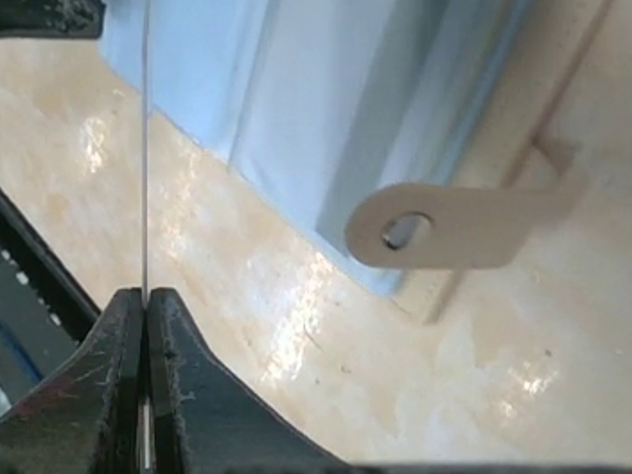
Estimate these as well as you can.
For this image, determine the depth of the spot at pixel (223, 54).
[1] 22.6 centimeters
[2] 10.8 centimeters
1
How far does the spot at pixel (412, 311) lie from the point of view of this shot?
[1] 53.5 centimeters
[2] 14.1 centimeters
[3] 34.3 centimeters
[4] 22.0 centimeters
4
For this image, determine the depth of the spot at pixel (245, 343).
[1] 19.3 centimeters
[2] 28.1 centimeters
2
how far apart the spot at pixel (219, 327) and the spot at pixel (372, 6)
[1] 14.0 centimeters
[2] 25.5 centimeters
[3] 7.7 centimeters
1
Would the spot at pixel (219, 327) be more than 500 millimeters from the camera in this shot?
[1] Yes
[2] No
2
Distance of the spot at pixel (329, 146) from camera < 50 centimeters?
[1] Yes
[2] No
1
